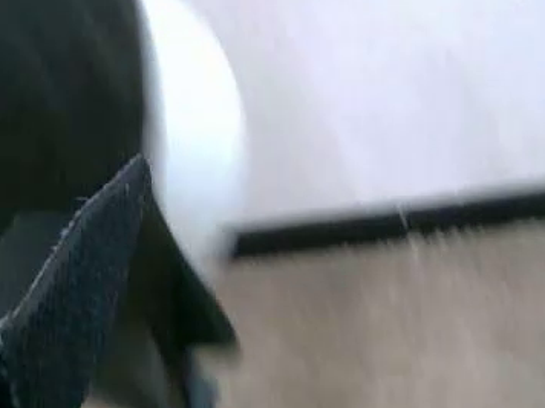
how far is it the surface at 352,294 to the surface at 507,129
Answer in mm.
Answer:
263 mm
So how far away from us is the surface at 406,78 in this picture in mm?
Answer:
586 mm
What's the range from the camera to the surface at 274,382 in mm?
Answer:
655 mm
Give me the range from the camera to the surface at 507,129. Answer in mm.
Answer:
607 mm
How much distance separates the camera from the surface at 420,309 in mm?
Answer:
651 mm
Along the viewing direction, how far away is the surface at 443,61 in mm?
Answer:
568 mm
